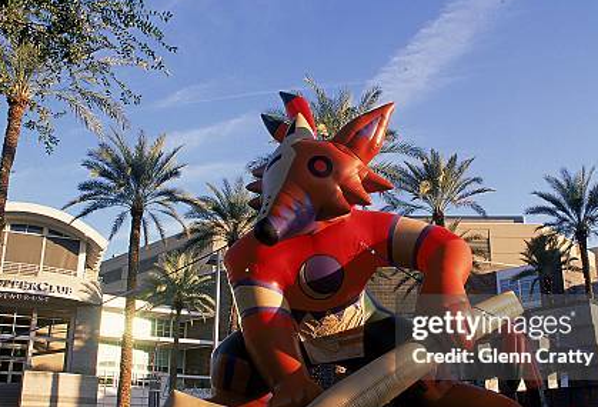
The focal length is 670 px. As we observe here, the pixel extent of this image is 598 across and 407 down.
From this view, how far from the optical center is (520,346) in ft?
23.6

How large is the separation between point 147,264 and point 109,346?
2266 cm

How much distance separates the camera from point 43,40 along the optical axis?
811cm

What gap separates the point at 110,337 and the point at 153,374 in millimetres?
3345

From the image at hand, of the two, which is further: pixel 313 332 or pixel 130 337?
pixel 130 337

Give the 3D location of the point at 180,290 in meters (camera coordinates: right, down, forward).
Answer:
(-6.12, 4.51, 34.42)

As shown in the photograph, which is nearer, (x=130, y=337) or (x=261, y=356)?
(x=261, y=356)

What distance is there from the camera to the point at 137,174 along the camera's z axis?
2267 centimetres

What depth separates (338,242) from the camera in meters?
7.27

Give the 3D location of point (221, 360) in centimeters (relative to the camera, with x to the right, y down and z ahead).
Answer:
(-86, 176, 740)

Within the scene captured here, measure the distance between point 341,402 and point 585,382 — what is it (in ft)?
92.9

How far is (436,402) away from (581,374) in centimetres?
1659

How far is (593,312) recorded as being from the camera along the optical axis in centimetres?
2312

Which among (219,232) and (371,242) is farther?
(219,232)

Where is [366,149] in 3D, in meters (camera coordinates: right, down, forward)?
(0.78, -0.63, 7.78)

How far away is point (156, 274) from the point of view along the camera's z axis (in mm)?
35534

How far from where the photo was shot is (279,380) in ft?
21.0

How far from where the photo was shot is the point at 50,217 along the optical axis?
3373 cm

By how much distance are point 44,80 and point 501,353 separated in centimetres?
1221

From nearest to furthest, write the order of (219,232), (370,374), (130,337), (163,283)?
(370,374)
(130,337)
(219,232)
(163,283)

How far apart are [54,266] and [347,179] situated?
98.1ft

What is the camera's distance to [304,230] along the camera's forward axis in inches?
284

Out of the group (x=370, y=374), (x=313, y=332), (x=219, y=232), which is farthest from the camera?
(x=219, y=232)
